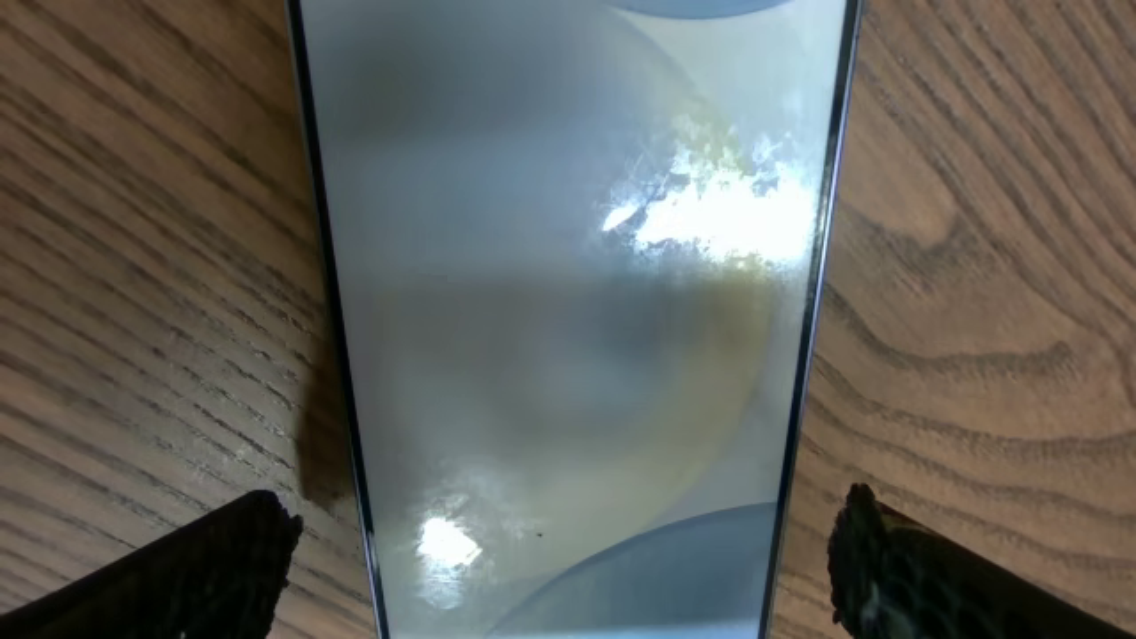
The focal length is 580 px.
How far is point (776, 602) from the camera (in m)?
0.126
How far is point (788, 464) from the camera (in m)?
0.109
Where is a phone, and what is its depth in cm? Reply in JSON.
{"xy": [574, 149], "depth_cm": 8.1}
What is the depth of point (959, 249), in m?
0.103
